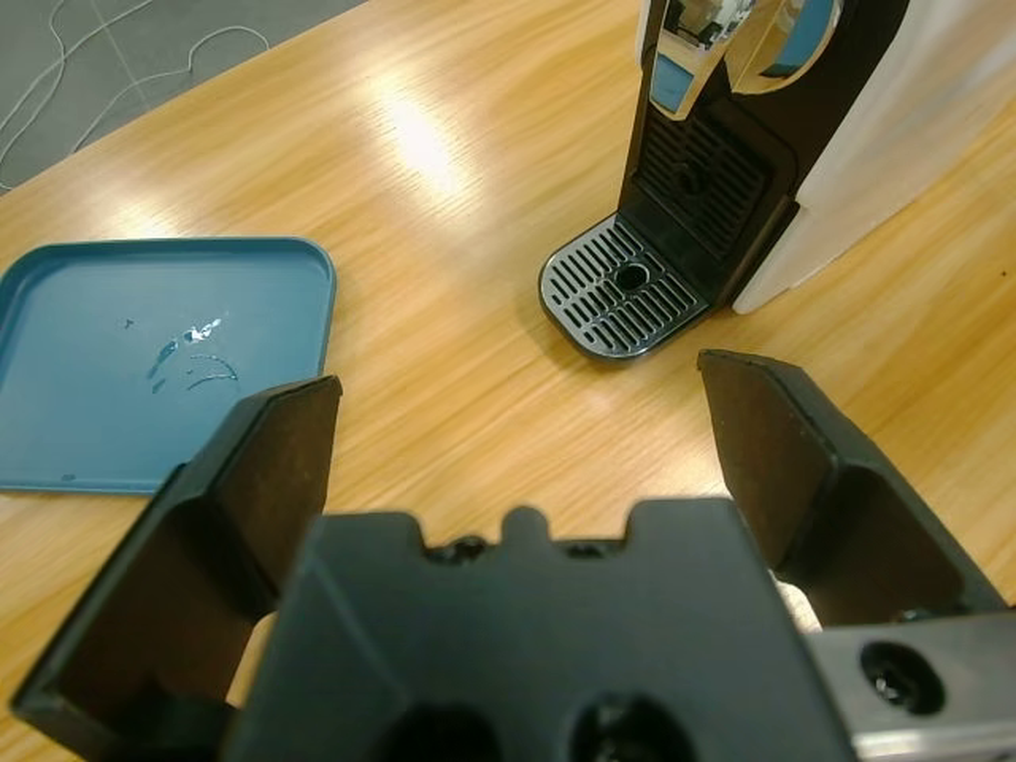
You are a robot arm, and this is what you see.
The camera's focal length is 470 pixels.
Question: Determine the physical width of the drip tray. Measure in centimeters.
Answer: 8.1

